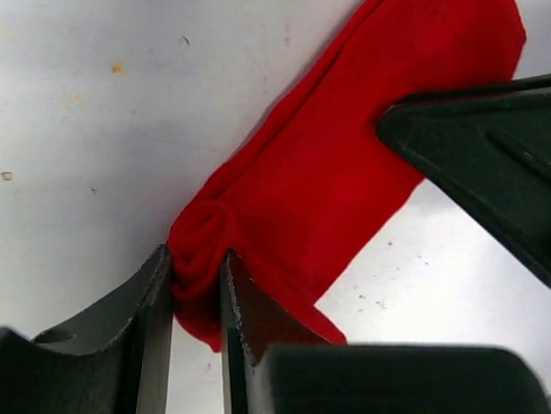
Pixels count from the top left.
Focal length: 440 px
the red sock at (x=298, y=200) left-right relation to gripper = right
